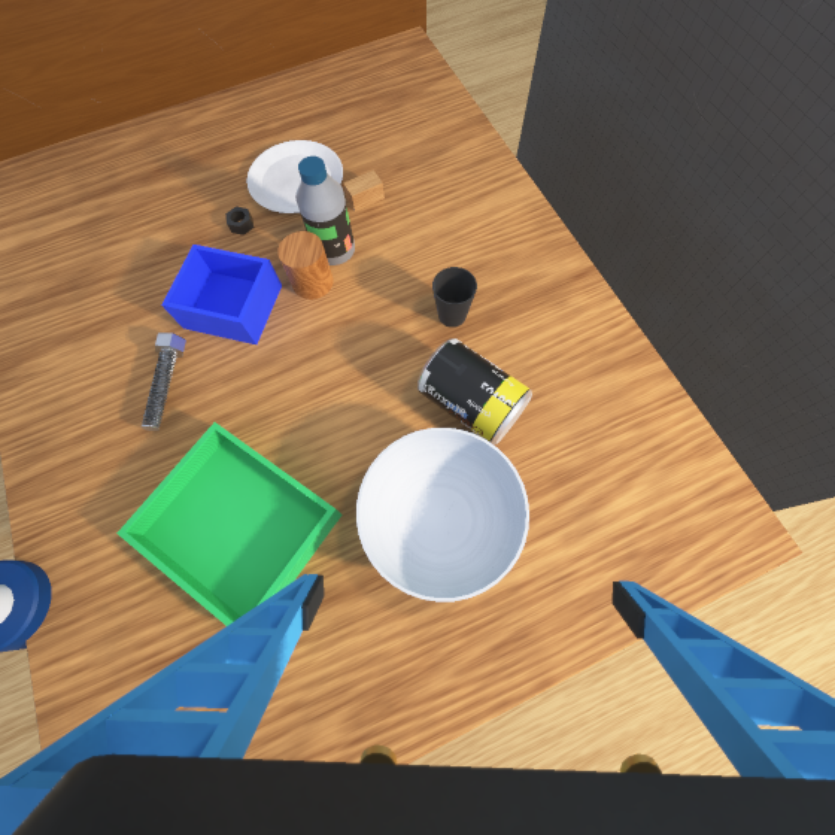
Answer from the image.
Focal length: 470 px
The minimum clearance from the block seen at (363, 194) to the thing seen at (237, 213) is 13.7 cm.
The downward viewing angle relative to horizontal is 69°.
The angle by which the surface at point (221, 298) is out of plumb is 90°.
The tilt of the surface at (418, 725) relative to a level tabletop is 0°.
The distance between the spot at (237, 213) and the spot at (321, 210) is 18.3 cm.
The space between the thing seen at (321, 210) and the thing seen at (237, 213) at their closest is 9.4 cm.
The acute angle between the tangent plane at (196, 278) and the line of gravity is 0°.
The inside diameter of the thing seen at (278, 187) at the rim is 13.7 cm.
